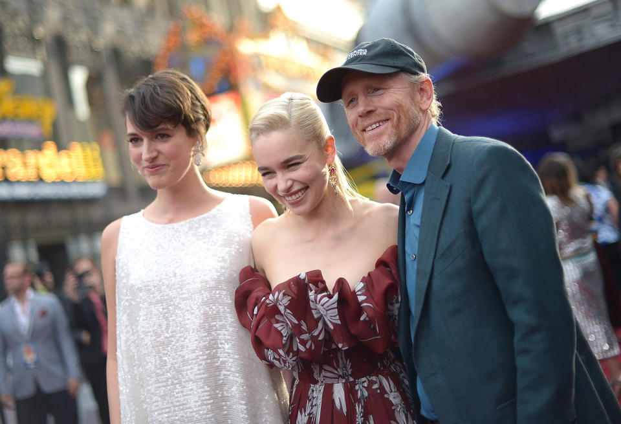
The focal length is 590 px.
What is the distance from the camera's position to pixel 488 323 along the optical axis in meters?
1.81

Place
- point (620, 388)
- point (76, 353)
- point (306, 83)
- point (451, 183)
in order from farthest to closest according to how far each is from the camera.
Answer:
1. point (306, 83)
2. point (76, 353)
3. point (620, 388)
4. point (451, 183)

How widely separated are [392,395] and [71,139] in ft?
51.0

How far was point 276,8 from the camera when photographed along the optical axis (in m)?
19.6

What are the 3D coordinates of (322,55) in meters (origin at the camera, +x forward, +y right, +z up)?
(23.84, 0.48, 6.26)

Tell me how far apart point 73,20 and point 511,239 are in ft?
58.8

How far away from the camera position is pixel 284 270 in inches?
101

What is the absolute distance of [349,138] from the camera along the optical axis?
1290 centimetres

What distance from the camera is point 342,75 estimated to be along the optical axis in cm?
221

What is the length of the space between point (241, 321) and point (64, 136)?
14.9 m

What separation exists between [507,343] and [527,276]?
243 millimetres

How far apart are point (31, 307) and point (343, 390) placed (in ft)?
17.2

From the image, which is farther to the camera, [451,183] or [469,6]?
[469,6]

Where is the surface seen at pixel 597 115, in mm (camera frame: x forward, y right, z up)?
(11133, 5376, 1806)

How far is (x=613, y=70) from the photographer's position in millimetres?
10023

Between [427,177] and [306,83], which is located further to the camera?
[306,83]

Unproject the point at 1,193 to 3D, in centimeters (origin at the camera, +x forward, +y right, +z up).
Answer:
(1361, -708, 41)

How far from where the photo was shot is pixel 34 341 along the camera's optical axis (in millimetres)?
6484

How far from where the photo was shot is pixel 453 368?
6.09 ft

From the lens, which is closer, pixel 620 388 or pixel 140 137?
pixel 140 137

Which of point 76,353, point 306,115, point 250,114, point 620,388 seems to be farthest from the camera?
point 250,114

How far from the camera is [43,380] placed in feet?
21.0

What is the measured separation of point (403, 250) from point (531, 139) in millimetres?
11461
